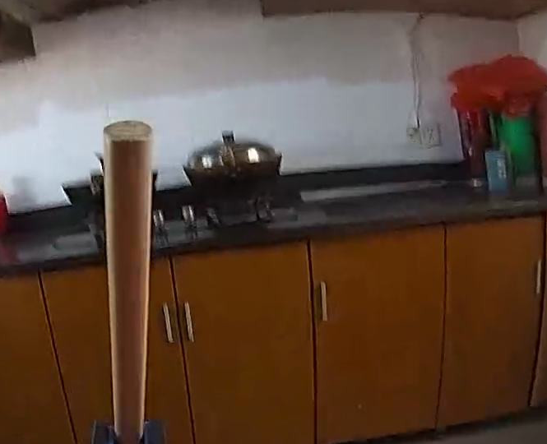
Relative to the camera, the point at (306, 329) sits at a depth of 144 centimeters.
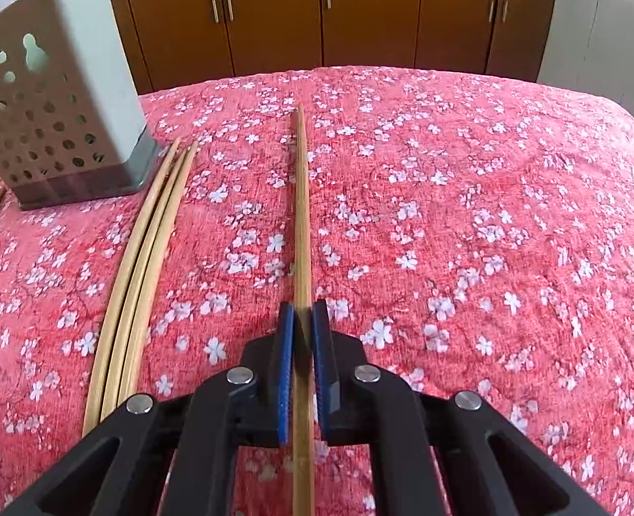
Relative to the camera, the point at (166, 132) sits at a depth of 22 centimeters.
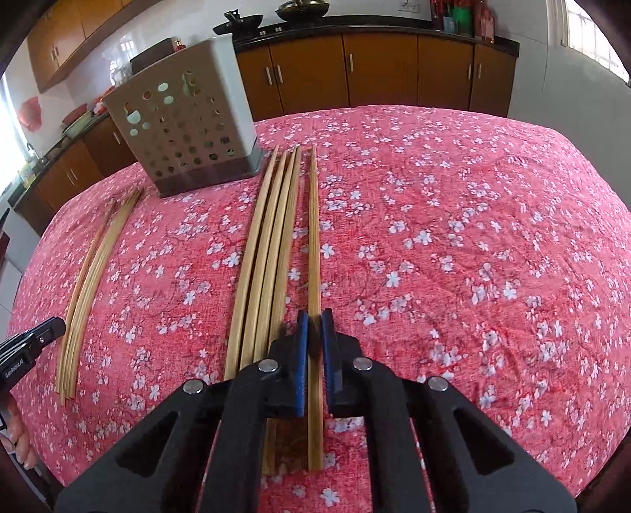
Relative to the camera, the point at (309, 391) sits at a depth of 11 centimeters.
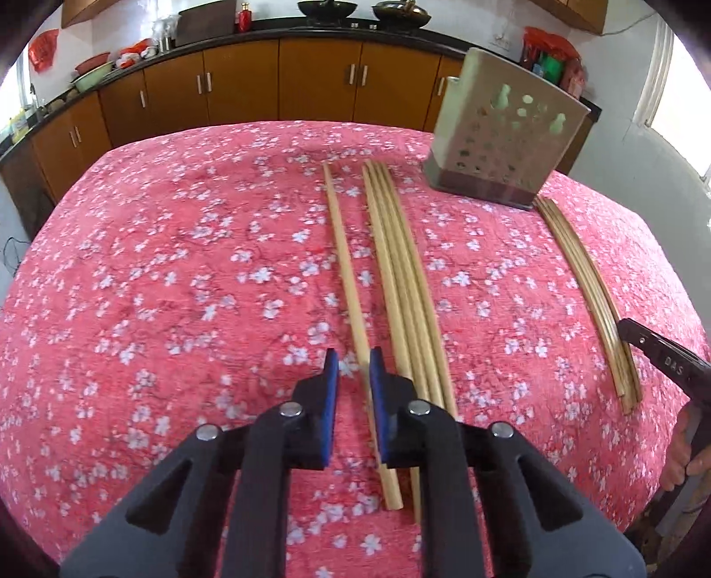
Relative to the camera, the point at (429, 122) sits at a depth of 123 centimeters.
